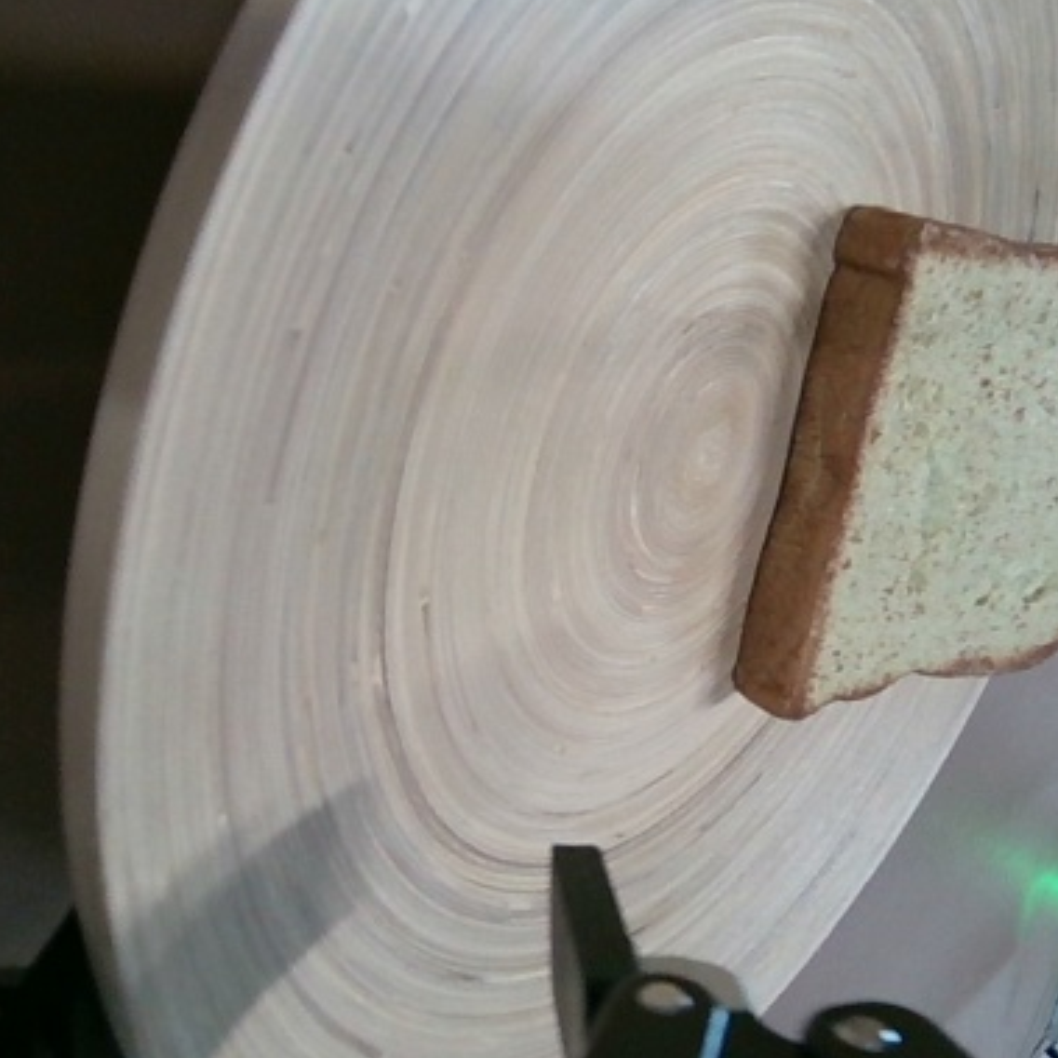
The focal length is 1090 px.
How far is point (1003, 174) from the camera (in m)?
0.251
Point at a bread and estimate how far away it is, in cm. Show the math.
Pixel: (1011, 403)
Edges: (945, 675), (1049, 246)
Span in the image = sqrt((1049 - 945)**2 + (675 - 246)**2) = 441 px
True span ~ 10.8 cm
Depth = focal length * true span / span in the image = 1090 * 10.8 / 441 = 26.7 cm
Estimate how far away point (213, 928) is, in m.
0.136
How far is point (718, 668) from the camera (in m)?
0.260
